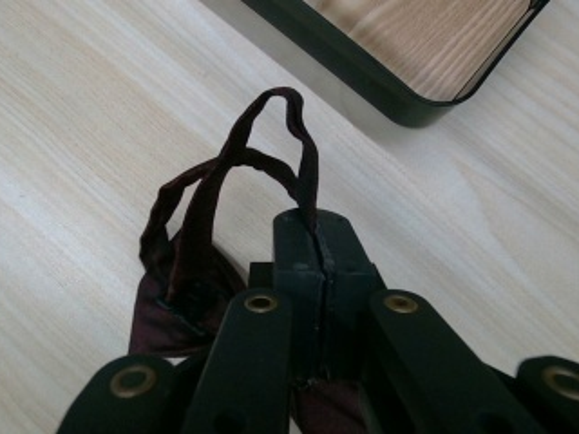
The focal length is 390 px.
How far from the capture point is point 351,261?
85 millimetres

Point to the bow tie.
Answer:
(178, 308)

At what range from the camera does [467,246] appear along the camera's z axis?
18.6cm

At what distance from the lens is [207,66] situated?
0.191 meters

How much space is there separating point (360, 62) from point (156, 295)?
0.136 meters

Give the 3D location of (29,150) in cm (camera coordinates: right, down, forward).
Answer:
(-12.3, -3.1, 18.0)

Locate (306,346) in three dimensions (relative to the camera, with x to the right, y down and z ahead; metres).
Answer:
(0.004, 0.027, 0.082)

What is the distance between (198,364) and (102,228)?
13.3cm

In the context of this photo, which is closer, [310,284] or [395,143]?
[310,284]

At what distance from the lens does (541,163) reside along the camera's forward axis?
7.64 inches

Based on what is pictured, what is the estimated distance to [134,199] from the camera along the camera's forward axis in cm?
18.0

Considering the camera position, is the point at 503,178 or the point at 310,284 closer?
the point at 310,284

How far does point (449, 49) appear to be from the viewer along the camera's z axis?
7.61 inches

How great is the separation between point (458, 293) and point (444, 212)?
3.8 centimetres

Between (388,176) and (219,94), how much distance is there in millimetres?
90

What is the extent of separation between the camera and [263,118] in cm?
18.9

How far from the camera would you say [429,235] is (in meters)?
0.186
